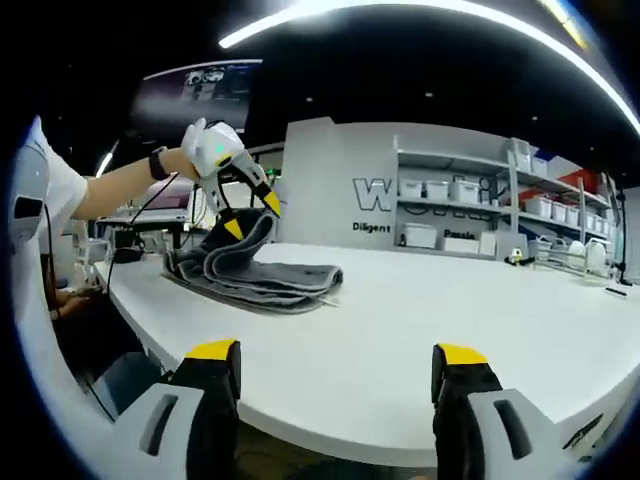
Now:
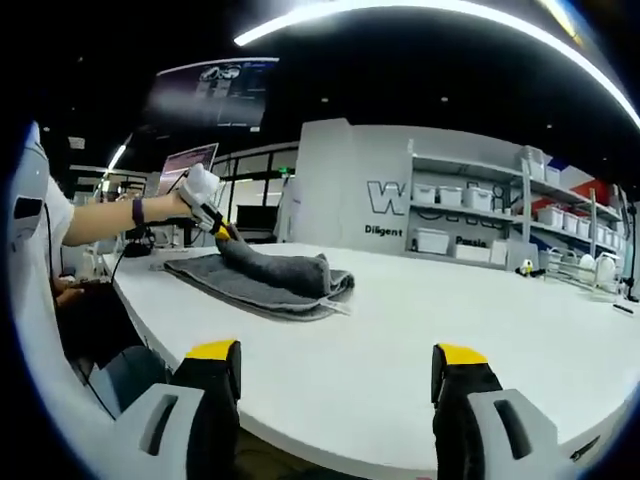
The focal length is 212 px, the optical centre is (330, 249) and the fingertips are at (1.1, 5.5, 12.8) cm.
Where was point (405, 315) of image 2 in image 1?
[395, 306]
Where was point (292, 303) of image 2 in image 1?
[281, 297]
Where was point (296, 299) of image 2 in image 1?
[286, 293]
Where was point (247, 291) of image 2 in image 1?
[237, 288]
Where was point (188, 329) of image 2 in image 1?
[184, 329]
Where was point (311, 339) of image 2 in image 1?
[305, 333]
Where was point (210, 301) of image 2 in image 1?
[203, 301]
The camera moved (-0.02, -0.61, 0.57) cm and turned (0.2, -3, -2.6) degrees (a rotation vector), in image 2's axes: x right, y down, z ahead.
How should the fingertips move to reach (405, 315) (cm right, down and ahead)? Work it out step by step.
In image 1: (395, 306)
Lens distortion: small
Corrected for the turn = (395, 306) rotated by (-0.2, 3, 2.6) degrees = (405, 311)
Parallax in y = 311 - 315 = -4 px, too small to triangulate
Depth ≈ 28.9 cm
Right of the camera ≈ 11.0 cm
Down from the camera ≈ 9.8 cm
Offset = (right, down, depth) - fingertips = (11.0, 9.8, 28.9) - (1.1, 5.5, 12.8) = (9.9, 4.3, 16.1) cm
Between the fingers? no
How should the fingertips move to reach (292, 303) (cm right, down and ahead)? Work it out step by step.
In image 1: (281, 297)
Lens distortion: small
Corrected for the turn = (281, 297) rotated by (-0.2, 3, 2.6) degrees = (290, 295)
Parallax in y = 295 - 303 = -8 px, too small to triangulate
Depth ≈ 26.1 cm
Right of the camera ≈ -4.9 cm
Down from the camera ≈ 7.0 cm
Offset = (right, down, depth) - fingertips = (-4.9, 7.0, 26.1) - (1.1, 5.5, 12.8) = (-6.0, 1.5, 13.3) cm
Between the fingers? no
